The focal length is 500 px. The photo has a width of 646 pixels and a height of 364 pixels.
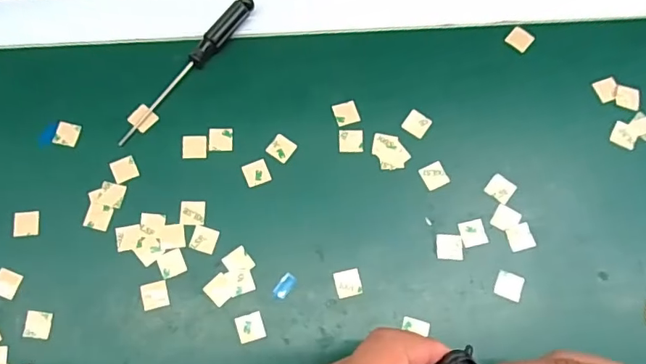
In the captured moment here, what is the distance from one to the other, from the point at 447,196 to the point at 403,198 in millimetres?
28

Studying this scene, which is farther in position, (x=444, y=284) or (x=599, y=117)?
(x=599, y=117)

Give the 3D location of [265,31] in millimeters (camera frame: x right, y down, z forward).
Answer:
(-41, -104, 350)

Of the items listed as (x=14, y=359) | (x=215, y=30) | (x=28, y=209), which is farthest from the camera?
(x=215, y=30)

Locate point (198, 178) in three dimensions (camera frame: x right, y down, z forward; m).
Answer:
(-0.081, -0.002, 0.316)

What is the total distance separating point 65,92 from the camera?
1.051ft

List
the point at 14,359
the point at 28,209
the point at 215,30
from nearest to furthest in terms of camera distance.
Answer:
1. the point at 14,359
2. the point at 28,209
3. the point at 215,30

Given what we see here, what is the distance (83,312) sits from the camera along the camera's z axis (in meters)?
0.285

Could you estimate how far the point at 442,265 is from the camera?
0.313 meters

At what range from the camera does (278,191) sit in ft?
1.049

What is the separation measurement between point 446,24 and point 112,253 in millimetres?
275

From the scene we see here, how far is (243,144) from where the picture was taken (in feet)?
1.071

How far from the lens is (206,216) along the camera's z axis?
0.309m

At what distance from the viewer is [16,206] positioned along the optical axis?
0.983ft

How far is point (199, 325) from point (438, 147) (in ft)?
0.622

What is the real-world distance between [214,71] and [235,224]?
0.355 feet

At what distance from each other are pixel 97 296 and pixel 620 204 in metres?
0.333

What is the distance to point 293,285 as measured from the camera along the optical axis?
0.301m

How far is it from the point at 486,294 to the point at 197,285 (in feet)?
0.574

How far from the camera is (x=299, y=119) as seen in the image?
0.336 meters

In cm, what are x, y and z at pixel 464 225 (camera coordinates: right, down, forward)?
(8.7, 2.7, 32.2)

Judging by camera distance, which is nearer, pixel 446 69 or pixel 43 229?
pixel 43 229
